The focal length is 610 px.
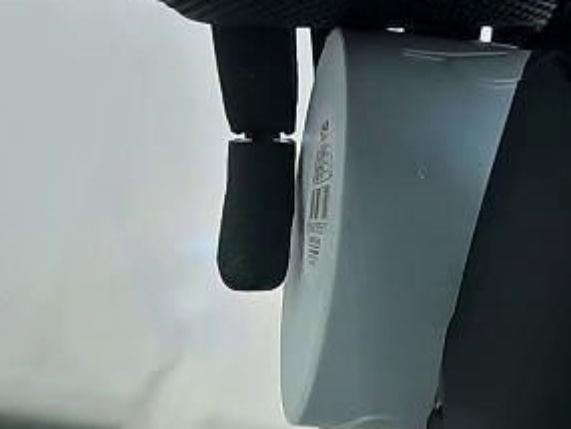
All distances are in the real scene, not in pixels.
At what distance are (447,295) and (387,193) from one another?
0.054 feet

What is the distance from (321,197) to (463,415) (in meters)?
0.040

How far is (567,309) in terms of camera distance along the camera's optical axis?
58 millimetres

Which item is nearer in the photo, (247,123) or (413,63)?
(413,63)

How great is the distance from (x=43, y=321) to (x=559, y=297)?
0.842m

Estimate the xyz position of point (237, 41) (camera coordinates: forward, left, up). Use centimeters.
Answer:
(12.6, 1.0, 3.6)

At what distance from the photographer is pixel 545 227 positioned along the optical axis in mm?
59

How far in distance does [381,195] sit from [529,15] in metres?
0.038

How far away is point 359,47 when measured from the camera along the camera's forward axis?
0.094 m

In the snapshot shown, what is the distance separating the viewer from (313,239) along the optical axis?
10.3cm

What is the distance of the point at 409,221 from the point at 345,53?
0.099 feet

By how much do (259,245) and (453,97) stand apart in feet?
0.217

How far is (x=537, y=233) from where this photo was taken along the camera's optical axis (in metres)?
0.061

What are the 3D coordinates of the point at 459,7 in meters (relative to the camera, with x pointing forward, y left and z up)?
(0.089, -0.027, 0.032)

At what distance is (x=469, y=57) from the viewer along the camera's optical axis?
9.2 cm

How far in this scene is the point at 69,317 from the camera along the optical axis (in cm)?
83.9

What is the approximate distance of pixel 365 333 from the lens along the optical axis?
0.087 meters

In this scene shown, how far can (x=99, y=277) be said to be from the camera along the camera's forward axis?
85.1 cm

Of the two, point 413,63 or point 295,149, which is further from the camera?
point 295,149

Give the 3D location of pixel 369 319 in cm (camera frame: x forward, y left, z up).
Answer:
(8.6, -1.2, -1.5)
